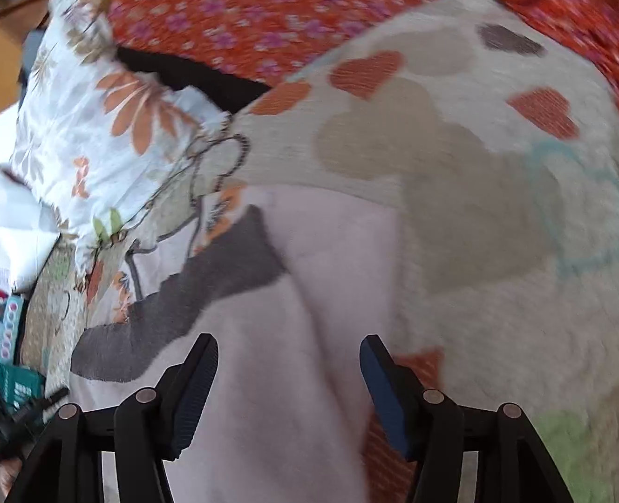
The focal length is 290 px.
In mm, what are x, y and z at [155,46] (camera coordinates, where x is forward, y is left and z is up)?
(297, 219, 310)

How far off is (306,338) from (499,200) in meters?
0.14

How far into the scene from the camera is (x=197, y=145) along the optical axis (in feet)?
1.15

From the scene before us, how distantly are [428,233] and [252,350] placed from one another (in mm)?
129

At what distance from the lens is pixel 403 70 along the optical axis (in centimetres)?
22.7

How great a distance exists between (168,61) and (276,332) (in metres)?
0.42

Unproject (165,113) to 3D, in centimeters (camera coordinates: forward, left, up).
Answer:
(33.0, 19.8, 19.6)

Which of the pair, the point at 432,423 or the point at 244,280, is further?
the point at 244,280

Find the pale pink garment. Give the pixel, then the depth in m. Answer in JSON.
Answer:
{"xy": [274, 390], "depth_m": 0.149}

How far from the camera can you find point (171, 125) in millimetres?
340

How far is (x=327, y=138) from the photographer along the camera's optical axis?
0.24 metres

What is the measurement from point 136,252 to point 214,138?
19.4 centimetres

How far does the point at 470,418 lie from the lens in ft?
0.22

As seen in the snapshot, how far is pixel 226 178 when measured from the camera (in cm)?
29.7

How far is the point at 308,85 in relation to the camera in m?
0.30

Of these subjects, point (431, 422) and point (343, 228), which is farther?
point (343, 228)

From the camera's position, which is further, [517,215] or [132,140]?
[132,140]

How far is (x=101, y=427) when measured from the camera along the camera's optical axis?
56 millimetres
